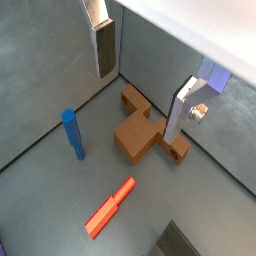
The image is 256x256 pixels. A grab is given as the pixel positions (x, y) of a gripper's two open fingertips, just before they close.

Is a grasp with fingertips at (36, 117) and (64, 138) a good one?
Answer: No

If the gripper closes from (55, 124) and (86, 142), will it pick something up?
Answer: Yes

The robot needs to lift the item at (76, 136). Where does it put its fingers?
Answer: [[60, 137], [84, 124]]

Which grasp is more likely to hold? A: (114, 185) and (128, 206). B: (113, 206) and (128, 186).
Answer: A

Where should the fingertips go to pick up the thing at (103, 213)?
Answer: [[104, 194], [120, 219]]

